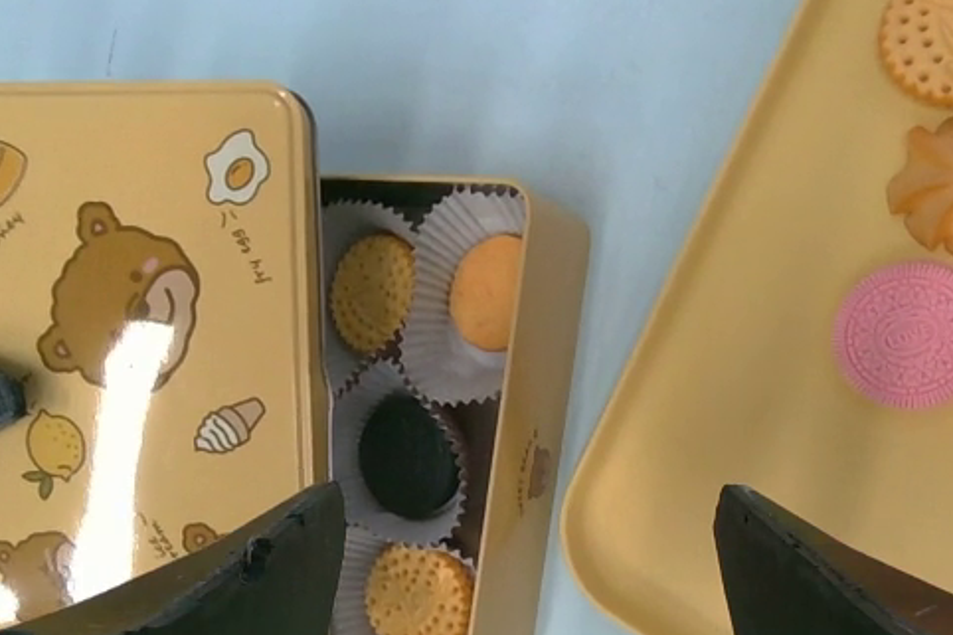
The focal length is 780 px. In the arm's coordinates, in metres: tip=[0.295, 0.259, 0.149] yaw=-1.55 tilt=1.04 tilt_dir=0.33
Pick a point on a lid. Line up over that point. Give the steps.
Lid: at (111, 349)
Spot straight below the gripper: (708, 487)
Error right in the picture ≈ -0.150 m
Error up in the picture ≈ 0.042 m
Picture right, in the arm's axes = (cos(yaw), sin(yaw)) = (cos(-1.55), sin(-1.55)) = (0.021, -1.000)
Picture up, in the arm's axes = (-sin(yaw), cos(yaw)) = (1.000, 0.021)
Move = error right · picture right + error up · picture up = -0.150 · (0.021, -1.000) + 0.042 · (1.000, 0.021) = (0.039, 0.151) m
Goal = tip + move = (0.295, 0.259) + (0.039, 0.151) = (0.334, 0.410) m
Length of the move = √(0.039² + 0.151²) = 0.156 m
Lined up already (within 0.02 m)? 0.156 ≥ 0.02, so no
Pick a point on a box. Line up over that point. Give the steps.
Box: at (546, 329)
Spot straight below the gripper: (708, 487)
Error right in the picture ≈ -0.046 m
Error up in the picture ≈ 0.053 m
Picture right, in the arm's axes = (cos(yaw), sin(yaw)) = (cos(-1.55), sin(-1.55)) = (0.021, -1.000)
Picture up, in the arm's axes = (-sin(yaw), cos(yaw)) = (1.000, 0.021)
Move = error right · picture right + error up · picture up = -0.046 · (0.021, -1.000) + 0.053 · (1.000, 0.021) = (0.052, 0.047) m
Goal = tip + move = (0.295, 0.259) + (0.052, 0.047) = (0.347, 0.306) m
Length of the move = √(0.052² + 0.047²) = 0.070 m
Lined up already (within 0.02 m)? 0.070 ≥ 0.02, so no
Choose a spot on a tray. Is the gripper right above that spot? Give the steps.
Tray: at (675, 467)
Spot straight below the gripper: (708, 487)
Error right in the picture ≈ -0.011 m
Error up in the picture ≈ 0.006 m
Picture right, in the arm's axes = (cos(yaw), sin(yaw)) = (cos(-1.55), sin(-1.55)) = (0.021, -1.000)
Picture up, in the arm's axes = (-sin(yaw), cos(yaw)) = (1.000, 0.021)
Move = error right · picture right + error up · picture up = -0.011 · (0.021, -1.000) + 0.006 · (1.000, 0.021) = (0.006, 0.011) m
Goal = tip + move = (0.295, 0.259) + (0.006, 0.011) = (0.301, 0.270) m
Length of the move = √(0.006² + 0.011²) = 0.013 m
Lined up (within 0.02 m)? 0.013 < 0.02, so yes
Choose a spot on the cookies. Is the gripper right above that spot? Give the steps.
Cookies: at (912, 335)
Spot straight below the gripper: (708, 487)
Error right in the picture ≈ 0.065 m
Error up in the picture ≈ 0.046 m
Picture right, in the arm's axes = (cos(yaw), sin(yaw)) = (cos(-1.55), sin(-1.55)) = (0.021, -1.000)
Picture up, in the arm's axes = (-sin(yaw), cos(yaw)) = (1.000, 0.021)
Move = error right · picture right + error up · picture up = 0.065 · (0.021, -1.000) + 0.046 · (1.000, 0.021) = (0.047, -0.064) m
Goal = tip + move = (0.295, 0.259) + (0.047, -0.064) = (0.342, 0.195) m
Length of the move = √(0.047² + (-0.064)²) = 0.079 m
Lined up (within 0.02 m)? 0.079 ≥ 0.02, so no
